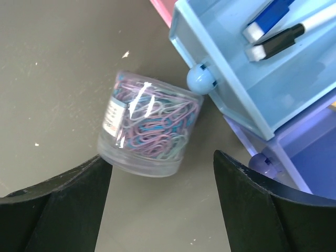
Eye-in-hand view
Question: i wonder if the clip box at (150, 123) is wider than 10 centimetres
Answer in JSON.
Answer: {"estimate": false}

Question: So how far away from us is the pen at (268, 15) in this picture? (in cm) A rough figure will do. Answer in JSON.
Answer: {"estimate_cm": 14}

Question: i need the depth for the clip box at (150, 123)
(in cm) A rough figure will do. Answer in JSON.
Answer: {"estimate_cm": 12}

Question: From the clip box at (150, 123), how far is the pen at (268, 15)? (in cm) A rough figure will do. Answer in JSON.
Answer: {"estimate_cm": 11}

